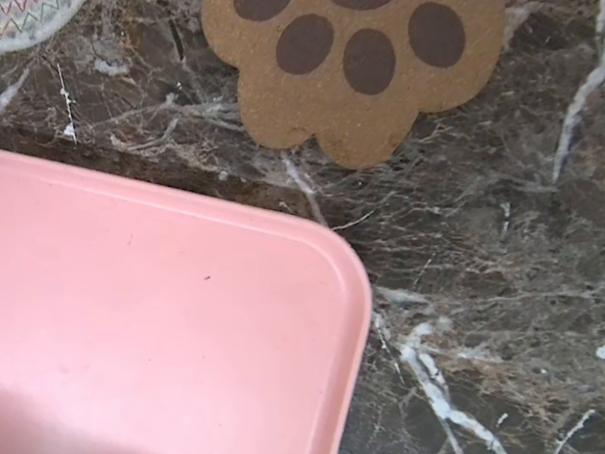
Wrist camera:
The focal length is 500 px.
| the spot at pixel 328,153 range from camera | 23 centimetres |
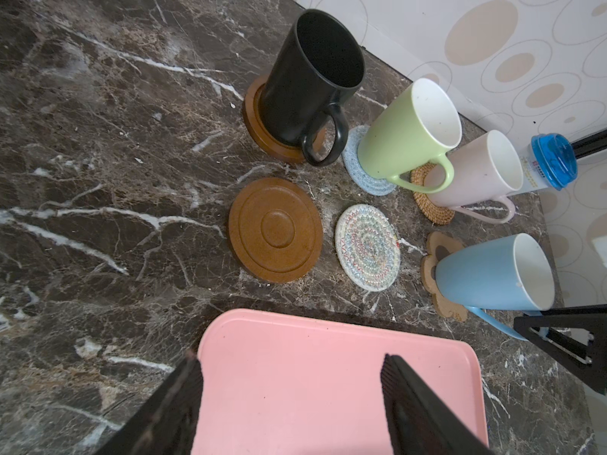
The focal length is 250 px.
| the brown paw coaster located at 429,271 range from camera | 38 centimetres |
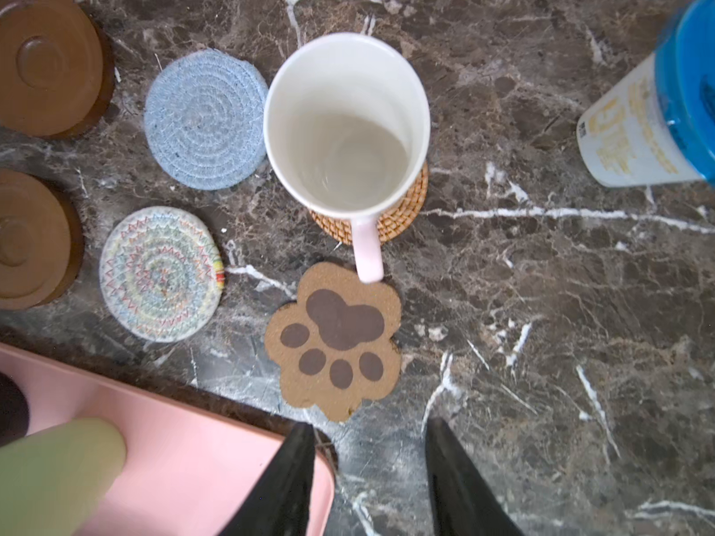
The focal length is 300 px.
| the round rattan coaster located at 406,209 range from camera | 25 centimetres |
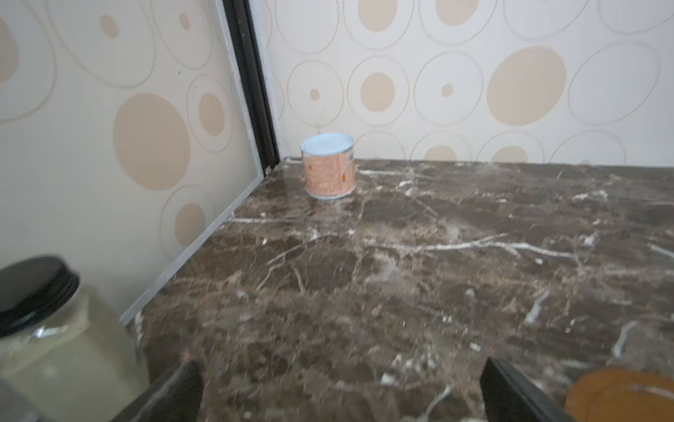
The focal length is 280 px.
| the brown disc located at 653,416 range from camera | 16 centimetres |
